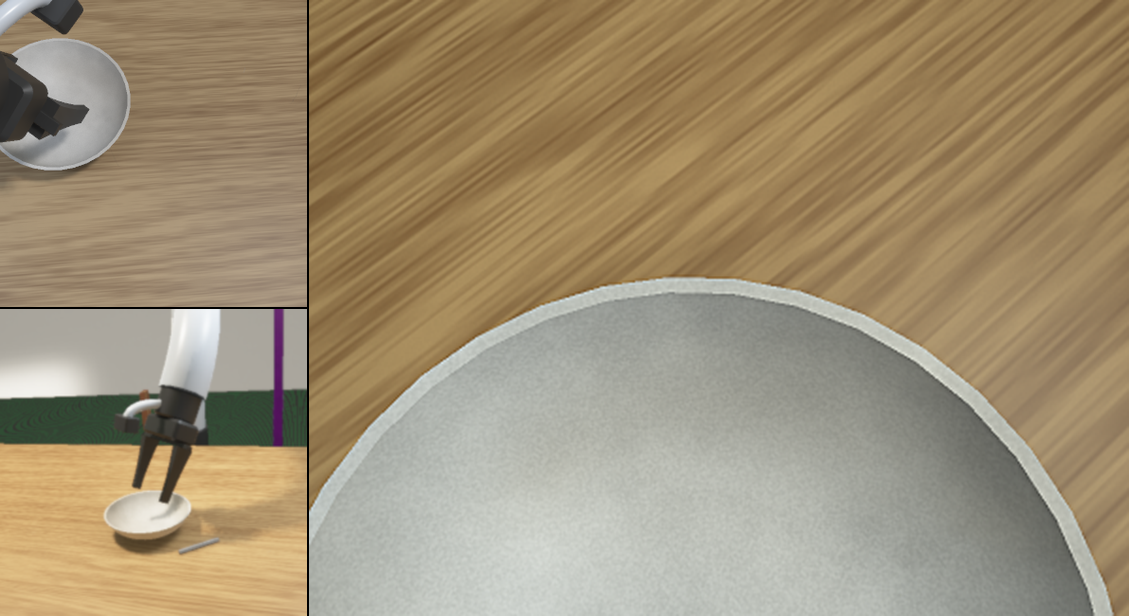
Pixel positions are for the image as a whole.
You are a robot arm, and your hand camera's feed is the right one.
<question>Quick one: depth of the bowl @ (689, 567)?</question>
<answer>15.6 centimeters.</answer>
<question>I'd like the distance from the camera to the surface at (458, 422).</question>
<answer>14.7 centimeters.</answer>
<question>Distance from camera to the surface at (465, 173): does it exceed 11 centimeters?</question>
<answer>Yes.</answer>
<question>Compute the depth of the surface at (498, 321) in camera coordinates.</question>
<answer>18.0 centimeters.</answer>
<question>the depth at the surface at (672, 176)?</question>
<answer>19.1 centimeters.</answer>
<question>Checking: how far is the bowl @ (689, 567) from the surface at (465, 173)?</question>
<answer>11.0 centimeters.</answer>
